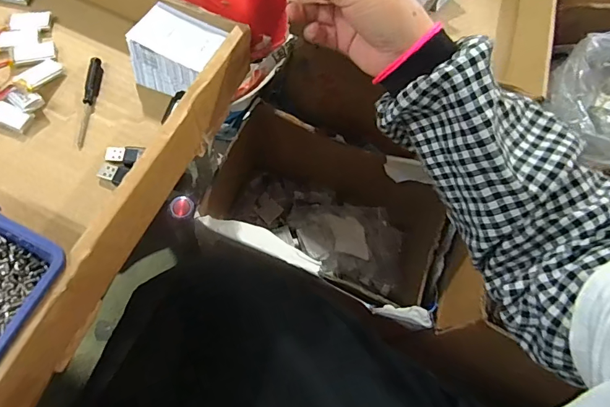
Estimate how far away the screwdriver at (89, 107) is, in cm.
37.4
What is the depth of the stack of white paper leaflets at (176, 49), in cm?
37.2
